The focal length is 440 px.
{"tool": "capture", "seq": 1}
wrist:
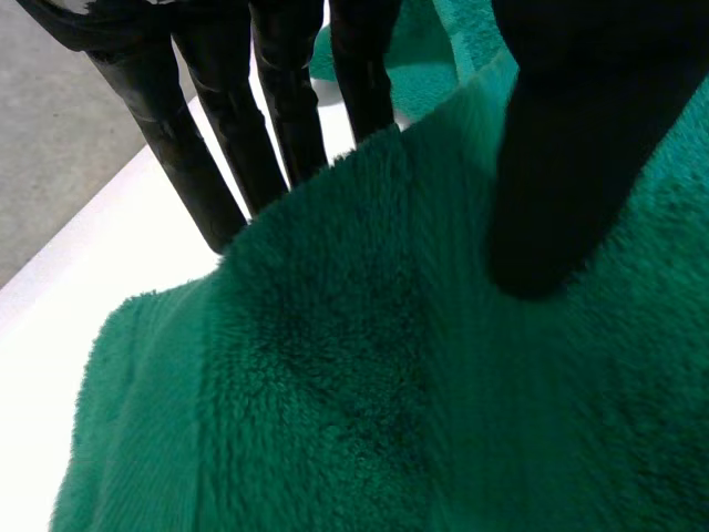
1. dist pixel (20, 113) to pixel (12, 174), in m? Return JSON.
{"result_m": 0.067}
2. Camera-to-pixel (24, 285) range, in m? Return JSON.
{"result_m": 0.455}
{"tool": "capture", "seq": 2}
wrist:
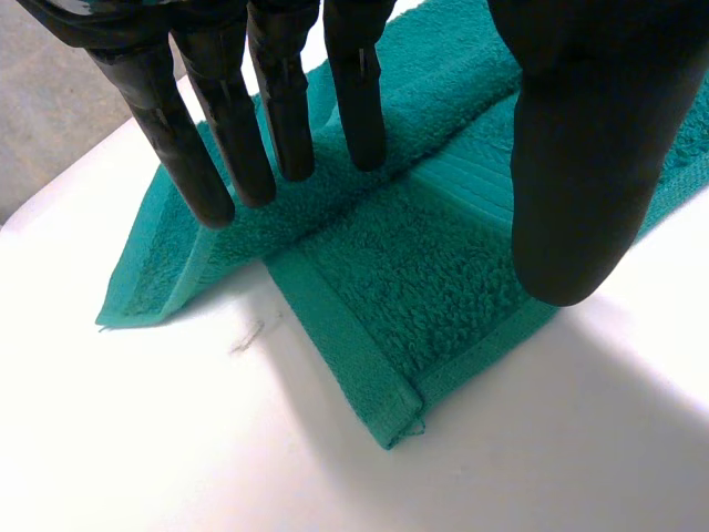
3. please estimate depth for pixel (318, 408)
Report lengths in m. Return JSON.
{"result_m": 0.132}
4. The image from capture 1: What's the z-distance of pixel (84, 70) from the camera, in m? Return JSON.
{"result_m": 0.501}
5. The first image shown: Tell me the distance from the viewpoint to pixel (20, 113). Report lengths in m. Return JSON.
{"result_m": 0.473}
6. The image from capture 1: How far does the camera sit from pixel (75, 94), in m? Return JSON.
{"result_m": 0.501}
